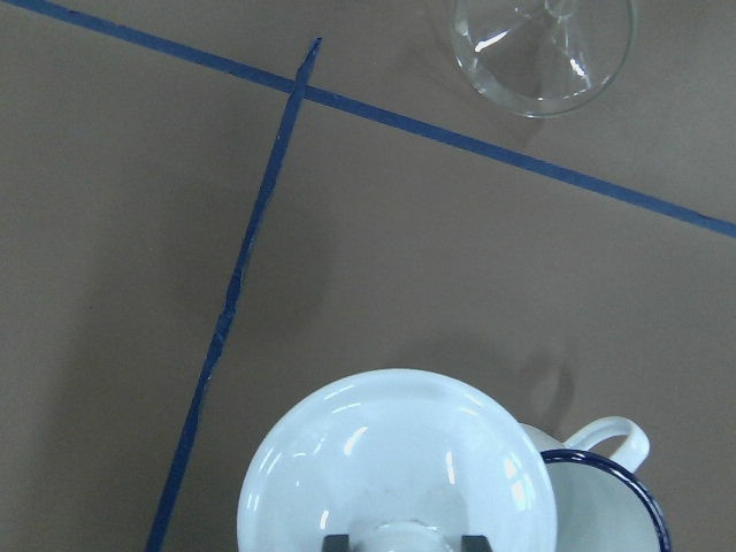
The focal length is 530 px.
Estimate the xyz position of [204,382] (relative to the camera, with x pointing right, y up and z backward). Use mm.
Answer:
(-110, -69, -357)

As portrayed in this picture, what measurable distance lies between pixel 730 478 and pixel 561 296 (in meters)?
0.176

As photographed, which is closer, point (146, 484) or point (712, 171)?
point (146, 484)

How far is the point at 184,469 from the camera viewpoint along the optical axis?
35.4 cm

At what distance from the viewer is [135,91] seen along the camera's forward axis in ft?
1.199

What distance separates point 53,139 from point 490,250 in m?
0.308

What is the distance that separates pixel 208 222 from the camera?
0.363 metres

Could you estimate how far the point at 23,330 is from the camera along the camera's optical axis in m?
0.354

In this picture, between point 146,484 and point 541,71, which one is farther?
point 541,71

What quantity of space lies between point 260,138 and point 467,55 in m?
0.157

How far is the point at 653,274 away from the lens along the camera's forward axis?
1.239 ft

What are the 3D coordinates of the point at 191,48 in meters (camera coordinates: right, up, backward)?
(-0.122, 0.159, -0.368)

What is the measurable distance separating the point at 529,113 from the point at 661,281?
0.151 metres

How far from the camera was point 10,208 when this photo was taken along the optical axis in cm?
35.8

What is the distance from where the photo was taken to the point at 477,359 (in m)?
0.368

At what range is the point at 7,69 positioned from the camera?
0.364 metres

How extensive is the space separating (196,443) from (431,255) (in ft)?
0.664

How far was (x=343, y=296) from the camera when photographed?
1.200 ft

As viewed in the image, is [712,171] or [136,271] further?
[712,171]

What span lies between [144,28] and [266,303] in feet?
0.682

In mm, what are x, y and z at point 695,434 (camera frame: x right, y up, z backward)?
(229, -109, -374)
